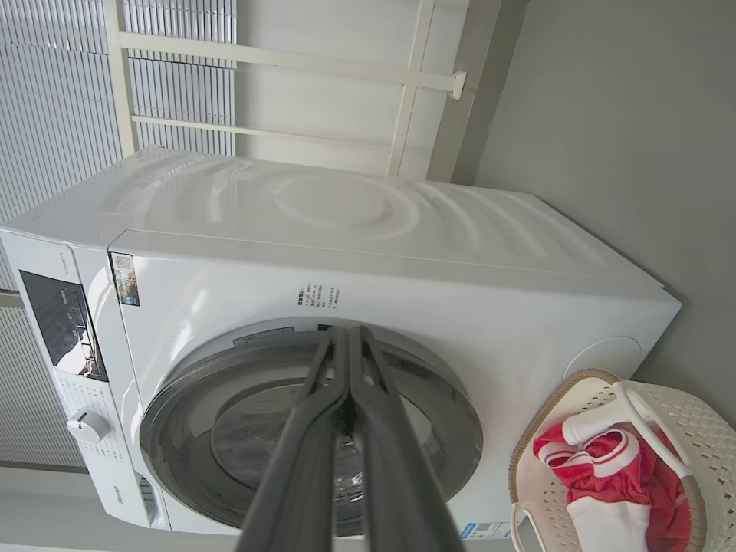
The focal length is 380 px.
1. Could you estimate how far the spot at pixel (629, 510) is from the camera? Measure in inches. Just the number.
17.0
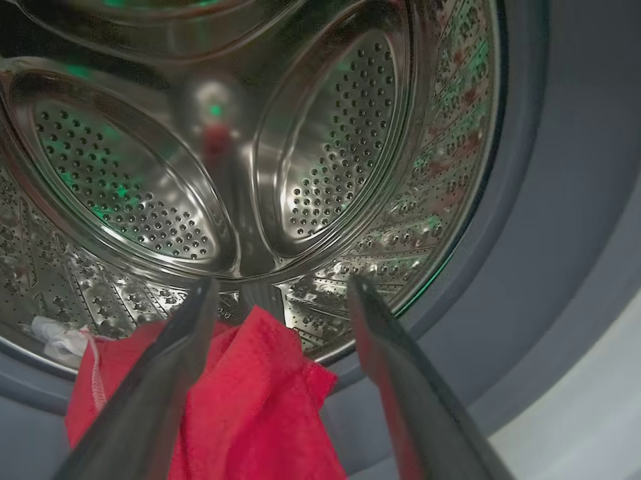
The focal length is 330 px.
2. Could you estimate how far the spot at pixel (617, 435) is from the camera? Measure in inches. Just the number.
5.6
